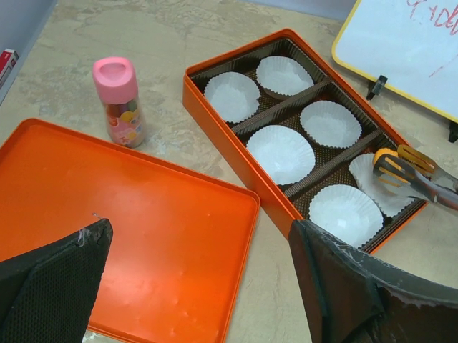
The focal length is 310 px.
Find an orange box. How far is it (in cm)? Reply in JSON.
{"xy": [285, 200], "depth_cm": 34.1}
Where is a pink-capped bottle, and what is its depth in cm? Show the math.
Position in the image: (114, 78)
Edges: (103, 106), (137, 98)
Apparent size = sqrt((137 - 103)^2 + (106 - 98)^2) = 35 px
True size ≈ 3.7 cm
Depth = focal length * true size / apparent size = 310 * 3.7 / 35 = 32.8 cm
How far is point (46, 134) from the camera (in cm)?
39.6
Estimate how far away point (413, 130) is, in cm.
49.3
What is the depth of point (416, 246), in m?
0.402
